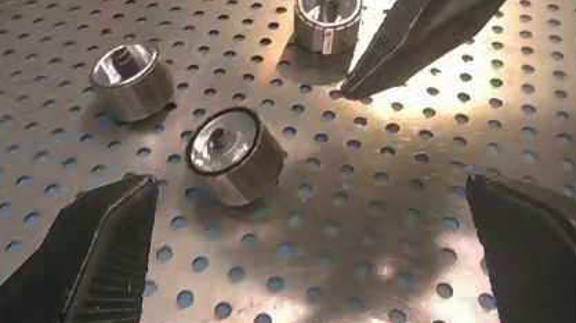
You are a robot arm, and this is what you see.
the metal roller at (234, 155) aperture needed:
32 millimetres
